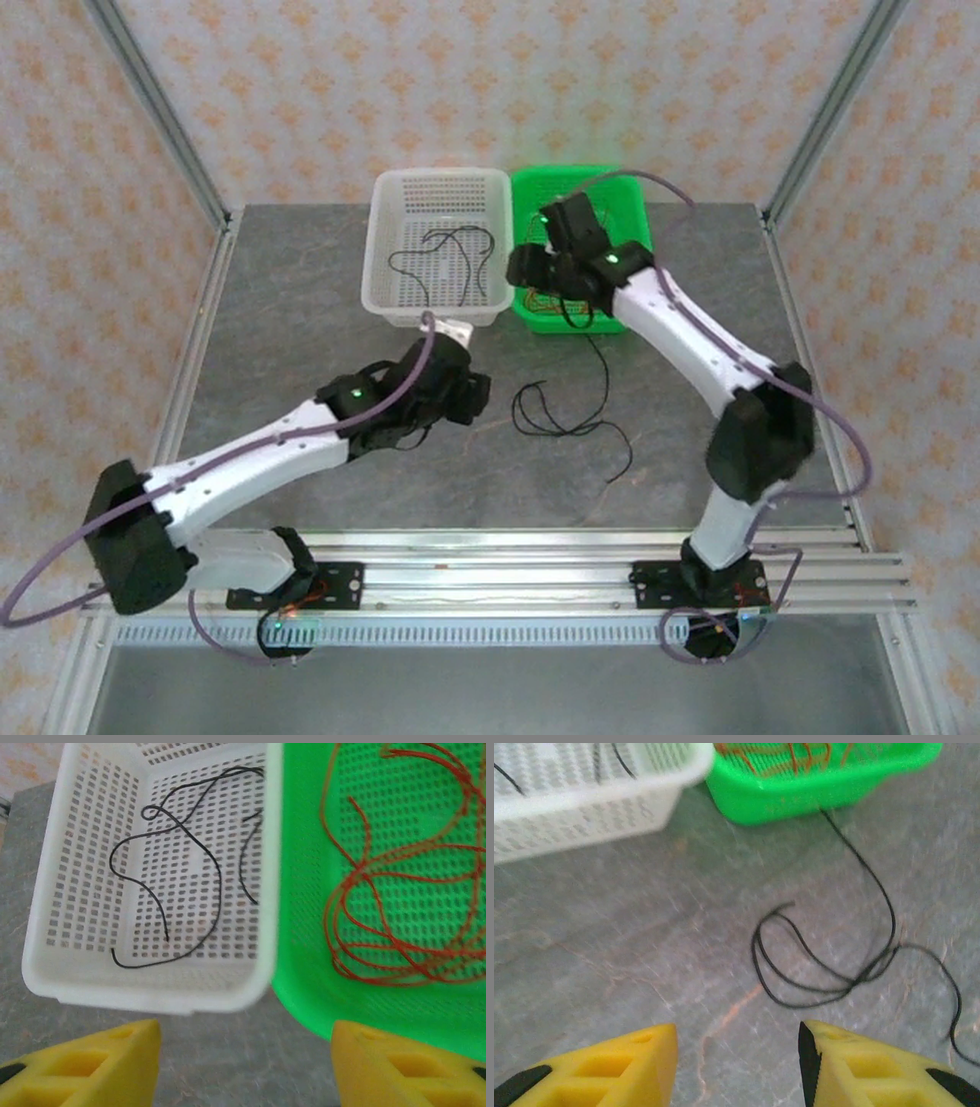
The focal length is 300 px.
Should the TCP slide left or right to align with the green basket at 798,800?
Right

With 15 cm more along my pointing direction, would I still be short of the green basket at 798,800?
Yes

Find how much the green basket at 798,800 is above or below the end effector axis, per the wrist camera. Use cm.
Up by 5.6 cm

